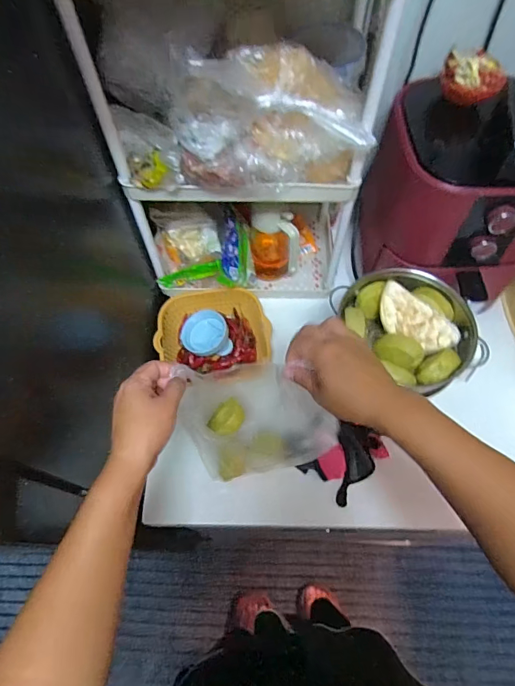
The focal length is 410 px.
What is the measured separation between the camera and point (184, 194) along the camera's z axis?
0.57 m

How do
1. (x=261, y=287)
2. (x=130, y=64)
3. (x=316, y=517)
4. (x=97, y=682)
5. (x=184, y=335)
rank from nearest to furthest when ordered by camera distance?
(x=97, y=682)
(x=130, y=64)
(x=316, y=517)
(x=184, y=335)
(x=261, y=287)

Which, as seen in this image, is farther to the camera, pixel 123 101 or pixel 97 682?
pixel 123 101

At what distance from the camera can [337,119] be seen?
0.47 metres

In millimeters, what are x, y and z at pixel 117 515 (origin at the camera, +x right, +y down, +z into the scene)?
(-122, 151, 363)

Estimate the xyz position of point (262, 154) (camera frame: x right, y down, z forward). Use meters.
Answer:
(0.007, -0.234, 0.512)

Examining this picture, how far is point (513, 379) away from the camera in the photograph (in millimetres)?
707

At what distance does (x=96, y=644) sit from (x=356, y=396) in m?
0.29

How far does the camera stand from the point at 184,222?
29.59 inches

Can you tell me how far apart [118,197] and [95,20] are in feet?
0.68

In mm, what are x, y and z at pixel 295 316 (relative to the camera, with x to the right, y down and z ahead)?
(81, -56, 889)

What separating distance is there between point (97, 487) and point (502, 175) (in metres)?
0.56

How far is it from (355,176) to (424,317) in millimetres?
208

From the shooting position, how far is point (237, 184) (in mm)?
530

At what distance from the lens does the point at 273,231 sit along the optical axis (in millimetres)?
705

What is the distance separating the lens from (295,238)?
2.299 feet

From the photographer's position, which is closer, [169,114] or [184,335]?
[169,114]

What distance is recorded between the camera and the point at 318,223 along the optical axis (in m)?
0.89

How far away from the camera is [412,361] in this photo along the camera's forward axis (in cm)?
52.3

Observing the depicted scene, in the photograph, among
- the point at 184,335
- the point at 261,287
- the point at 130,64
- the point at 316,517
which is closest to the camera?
the point at 130,64

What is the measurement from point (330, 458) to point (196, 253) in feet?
1.39

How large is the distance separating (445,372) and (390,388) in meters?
0.17

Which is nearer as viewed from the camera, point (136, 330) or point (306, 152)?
point (306, 152)
